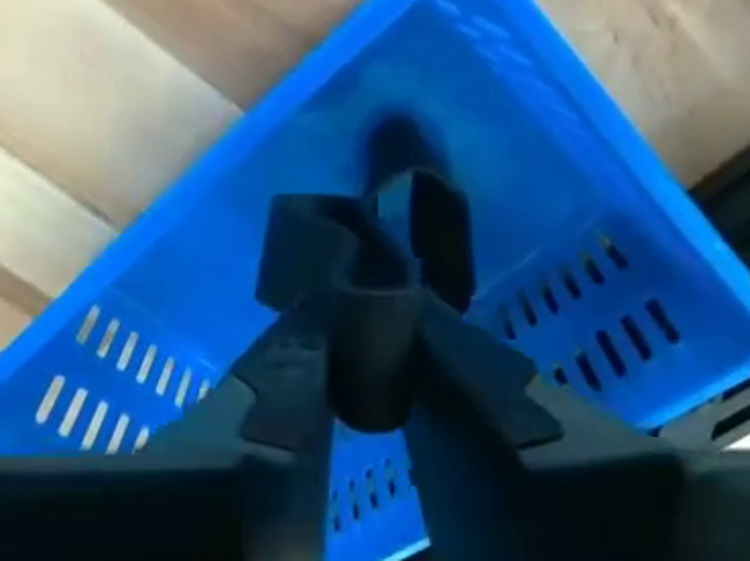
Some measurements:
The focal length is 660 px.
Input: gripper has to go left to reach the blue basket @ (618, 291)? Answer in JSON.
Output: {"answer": false}
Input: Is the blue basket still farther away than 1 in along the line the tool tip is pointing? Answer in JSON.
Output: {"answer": true}
